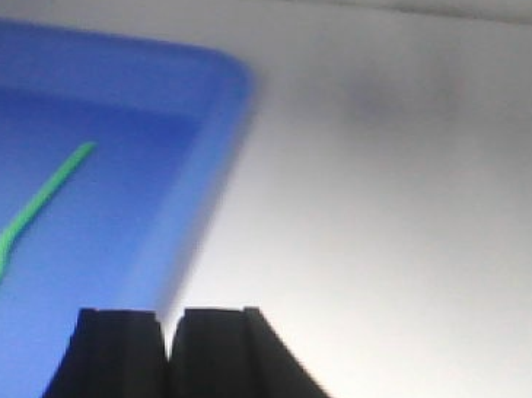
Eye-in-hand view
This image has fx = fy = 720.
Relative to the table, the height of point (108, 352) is 6 inches.
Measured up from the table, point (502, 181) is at 0 inches.
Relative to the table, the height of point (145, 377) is 6 inches.
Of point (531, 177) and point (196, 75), point (196, 75) is higher.
